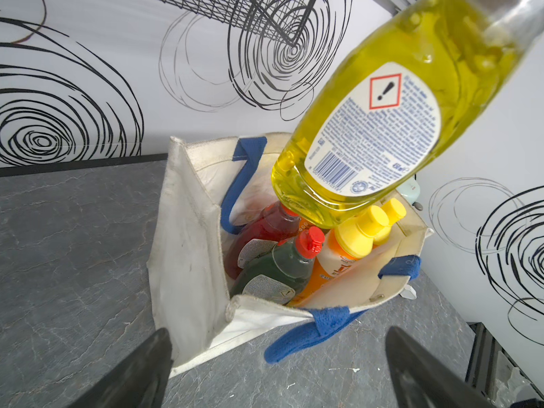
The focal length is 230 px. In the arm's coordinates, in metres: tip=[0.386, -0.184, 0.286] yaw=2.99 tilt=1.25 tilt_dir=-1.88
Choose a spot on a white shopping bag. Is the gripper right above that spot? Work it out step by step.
White shopping bag: at (210, 322)
Spot straight below the gripper: (179, 398)
Offset right in the picture ≈ -0.013 m, after correcting for the viewing angle (in raw pixels, the point is right of the landing spot)
Offset up in the picture ≈ 0.026 m
Picture right, in the arm's axes = (cos(yaw), sin(yaw)) = (cos(2.99), sin(2.99)) = (-0.989, 0.151)
Picture up, in the arm's axes = (-sin(yaw), cos(yaw)) = (-0.151, -0.989)
Move = offset right × picture right + offset up × picture up = -0.013 × (-0.989, 0.151) + 0.026 × (-0.151, -0.989) = (0.009, -0.028) m
New position = tip + move = (0.386, -0.184) + (0.009, -0.028) = (0.395, -0.212) m
Length of the move = √(0.009² + (-0.028)²) = 0.029 m
Lined up (within 0.02 m)? 0.029 ≥ 0.02, so no
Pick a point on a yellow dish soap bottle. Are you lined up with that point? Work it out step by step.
Yellow dish soap bottle: at (414, 84)
Spot straight below the gripper: (179, 398)
Offset right in the picture ≈ 0.044 m
Offset up in the picture ≈ 0.104 m
Picture right, in the arm's axes = (cos(yaw), sin(yaw)) = (cos(2.99), sin(2.99)) = (-0.989, 0.151)
Picture up, in the arm's axes = (-sin(yaw), cos(yaw)) = (-0.151, -0.989)
Move = offset right × picture right + offset up × picture up = 0.044 × (-0.989, 0.151) + 0.104 × (-0.151, -0.989) = (-0.059, -0.096) m
New position = tip + move = (0.386, -0.184) + (-0.059, -0.096) = (0.327, -0.280) m
Length of the move = √((-0.059)² + (-0.096)²) = 0.113 m
Lined up (within 0.02 m)? 0.113 ≥ 0.02, so no
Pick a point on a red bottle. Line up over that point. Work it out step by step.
Red bottle: at (276, 223)
Spot straight below the gripper: (179, 398)
Offset right in the picture ≈ 0.055 m
Offset up in the picture ≈ 0.160 m
Picture right, in the arm's axes = (cos(yaw), sin(yaw)) = (cos(2.99), sin(2.99)) = (-0.989, 0.151)
Picture up, in the arm's axes = (-sin(yaw), cos(yaw)) = (-0.151, -0.989)
Move = offset right × picture right + offset up × picture up = 0.055 × (-0.989, 0.151) + 0.160 × (-0.151, -0.989) = (-0.079, -0.150) m
New position = tip + move = (0.386, -0.184) + (-0.079, -0.150) = (0.307, -0.334) m
Length of the move = √((-0.079)² + (-0.150)²) = 0.170 m
Lined up before the move (within 0.02 m)? 0.170 ≥ 0.02, so no
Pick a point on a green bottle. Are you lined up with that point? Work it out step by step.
Green bottle: at (274, 276)
Spot straight below the gripper: (179, 398)
Offset right in the picture ≈ 0.068 m
Offset up in the picture ≈ 0.106 m
Picture right, in the arm's axes = (cos(yaw), sin(yaw)) = (cos(2.99), sin(2.99)) = (-0.989, 0.151)
Picture up, in the arm's axes = (-sin(yaw), cos(yaw)) = (-0.151, -0.989)
Move = offset right × picture right + offset up × picture up = 0.068 × (-0.989, 0.151) + 0.106 × (-0.151, -0.989) = (-0.083, -0.095) m
New position = tip + move = (0.386, -0.184) + (-0.083, -0.095) = (0.303, -0.279) m
Length of the move = √((-0.083)² + (-0.095)²) = 0.126 m
Lined up (within 0.02 m)? 0.126 ≥ 0.02, so no
